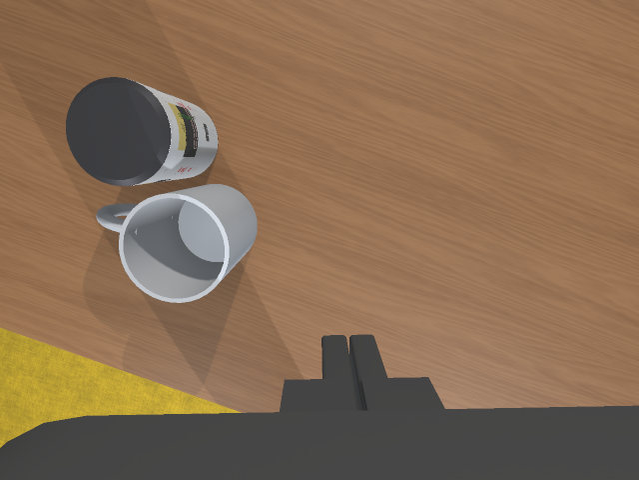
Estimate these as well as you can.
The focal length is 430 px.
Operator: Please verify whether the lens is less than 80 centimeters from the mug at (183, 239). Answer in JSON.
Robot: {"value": true}
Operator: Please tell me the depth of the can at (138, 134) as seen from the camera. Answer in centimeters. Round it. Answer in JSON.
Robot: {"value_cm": 27}
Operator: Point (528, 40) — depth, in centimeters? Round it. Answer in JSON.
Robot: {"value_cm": 36}
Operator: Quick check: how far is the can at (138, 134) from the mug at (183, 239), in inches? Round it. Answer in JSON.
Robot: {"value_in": 6}
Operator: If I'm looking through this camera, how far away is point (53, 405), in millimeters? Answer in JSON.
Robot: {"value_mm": 1367}
